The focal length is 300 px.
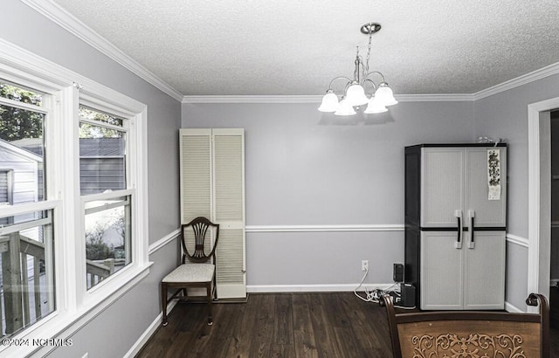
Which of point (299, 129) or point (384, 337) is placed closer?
point (384, 337)

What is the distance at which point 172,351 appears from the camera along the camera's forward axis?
2.66m

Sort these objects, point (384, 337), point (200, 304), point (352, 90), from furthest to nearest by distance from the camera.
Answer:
point (200, 304) > point (384, 337) > point (352, 90)

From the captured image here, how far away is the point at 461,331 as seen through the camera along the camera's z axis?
1.32 meters

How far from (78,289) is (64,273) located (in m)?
0.14

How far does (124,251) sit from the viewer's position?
2.63 m

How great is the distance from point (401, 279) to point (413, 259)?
31cm

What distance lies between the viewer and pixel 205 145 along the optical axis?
12.0ft

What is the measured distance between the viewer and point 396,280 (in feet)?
12.1

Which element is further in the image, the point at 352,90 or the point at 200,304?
the point at 200,304

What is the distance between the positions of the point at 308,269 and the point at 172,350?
186cm

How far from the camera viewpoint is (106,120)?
2389 millimetres

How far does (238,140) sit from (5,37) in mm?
2404

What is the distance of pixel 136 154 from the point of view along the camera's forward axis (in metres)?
2.76

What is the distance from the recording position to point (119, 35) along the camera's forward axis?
2.07 m

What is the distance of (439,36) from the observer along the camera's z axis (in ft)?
6.91

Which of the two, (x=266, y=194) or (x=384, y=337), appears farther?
(x=266, y=194)

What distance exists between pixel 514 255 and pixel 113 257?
402 cm

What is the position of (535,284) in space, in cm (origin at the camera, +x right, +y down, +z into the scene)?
(253, 104, 294)

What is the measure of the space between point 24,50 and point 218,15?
1017mm

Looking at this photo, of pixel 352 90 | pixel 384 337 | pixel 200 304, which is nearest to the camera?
pixel 352 90

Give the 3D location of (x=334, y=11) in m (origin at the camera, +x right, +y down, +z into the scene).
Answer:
(0.33, -0.99, 1.76)

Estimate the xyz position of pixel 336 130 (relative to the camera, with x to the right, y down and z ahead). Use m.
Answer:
(0.75, -0.63, 3.88)
